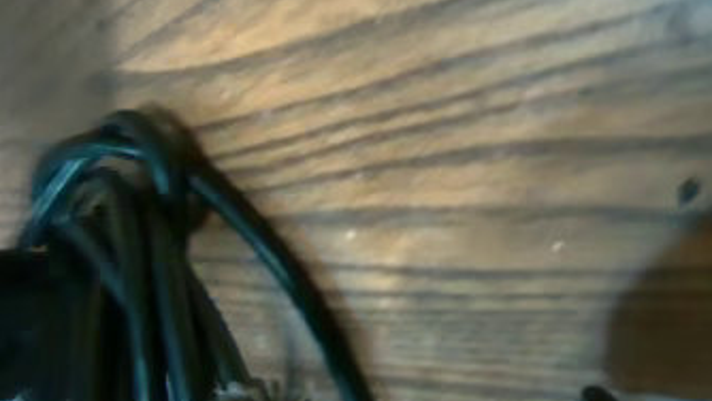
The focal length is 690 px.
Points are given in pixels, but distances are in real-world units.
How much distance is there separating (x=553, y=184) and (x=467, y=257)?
2.2 centimetres

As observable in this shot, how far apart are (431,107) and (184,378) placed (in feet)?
0.260

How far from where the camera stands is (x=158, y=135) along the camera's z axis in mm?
150

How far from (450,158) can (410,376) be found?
0.048 metres

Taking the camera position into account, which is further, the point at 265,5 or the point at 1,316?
the point at 1,316

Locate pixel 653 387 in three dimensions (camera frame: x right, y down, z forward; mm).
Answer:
(43, 27, 96)

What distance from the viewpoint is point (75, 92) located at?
0.172m

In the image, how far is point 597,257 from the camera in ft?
0.306

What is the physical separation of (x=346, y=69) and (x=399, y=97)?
0.035 feet

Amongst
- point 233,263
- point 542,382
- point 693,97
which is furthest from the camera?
point 233,263

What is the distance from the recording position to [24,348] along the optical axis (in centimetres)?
16.0

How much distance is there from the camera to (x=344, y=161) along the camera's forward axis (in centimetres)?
11.9

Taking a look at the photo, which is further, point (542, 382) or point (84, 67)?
point (84, 67)

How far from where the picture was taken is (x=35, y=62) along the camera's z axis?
0.179 meters

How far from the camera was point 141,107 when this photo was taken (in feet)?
0.508

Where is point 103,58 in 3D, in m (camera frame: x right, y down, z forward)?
(-0.055, -0.031, 0.157)

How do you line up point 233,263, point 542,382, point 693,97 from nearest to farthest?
point 693,97 < point 542,382 < point 233,263

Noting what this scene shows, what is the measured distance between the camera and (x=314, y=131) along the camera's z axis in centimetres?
12.1

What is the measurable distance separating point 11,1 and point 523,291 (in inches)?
5.62

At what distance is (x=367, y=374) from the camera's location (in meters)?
0.140

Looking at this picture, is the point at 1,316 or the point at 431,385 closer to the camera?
the point at 431,385

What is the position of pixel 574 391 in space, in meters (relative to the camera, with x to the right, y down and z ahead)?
(0.034, 0.030, 0.106)
